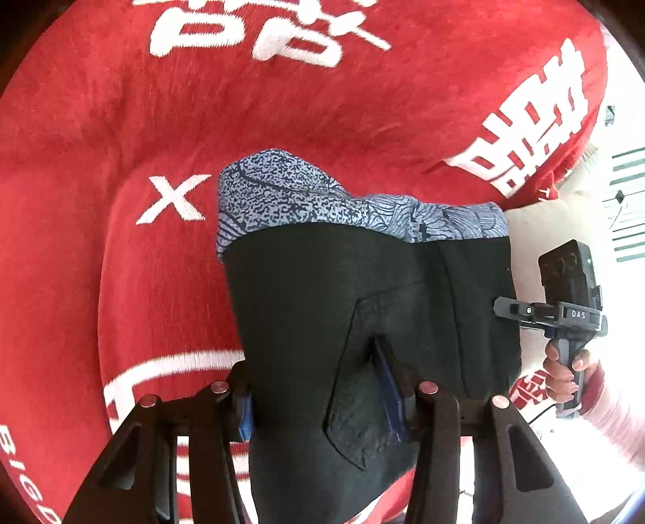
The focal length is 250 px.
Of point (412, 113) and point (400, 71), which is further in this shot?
point (412, 113)

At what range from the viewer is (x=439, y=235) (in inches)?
6.35

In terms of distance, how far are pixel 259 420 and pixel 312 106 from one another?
221 mm

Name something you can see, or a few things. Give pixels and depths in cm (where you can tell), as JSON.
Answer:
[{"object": "blue-grey patterned waistband", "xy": [282, 198], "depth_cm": 9.6}, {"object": "pants", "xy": [323, 290], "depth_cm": 9.7}, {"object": "red plush blanket", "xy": [121, 121]}]

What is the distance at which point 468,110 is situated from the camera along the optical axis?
192mm

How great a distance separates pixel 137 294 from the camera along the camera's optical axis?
160mm

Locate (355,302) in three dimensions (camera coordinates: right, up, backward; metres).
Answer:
(0.013, -0.012, -0.105)

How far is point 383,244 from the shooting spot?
0.124 m

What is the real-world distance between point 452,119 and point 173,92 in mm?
267

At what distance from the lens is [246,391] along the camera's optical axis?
3.13 inches

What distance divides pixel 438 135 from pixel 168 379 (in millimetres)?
356

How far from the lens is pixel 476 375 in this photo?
0.528 feet

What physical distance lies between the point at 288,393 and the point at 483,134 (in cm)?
34.5

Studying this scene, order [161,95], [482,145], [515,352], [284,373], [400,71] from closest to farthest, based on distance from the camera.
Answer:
1. [284,373]
2. [161,95]
3. [400,71]
4. [515,352]
5. [482,145]

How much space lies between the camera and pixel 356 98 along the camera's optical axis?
172 millimetres

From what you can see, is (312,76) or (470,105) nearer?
(312,76)

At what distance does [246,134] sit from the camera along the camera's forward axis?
0.634ft

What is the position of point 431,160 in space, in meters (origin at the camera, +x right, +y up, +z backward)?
(0.142, 0.150, -0.280)
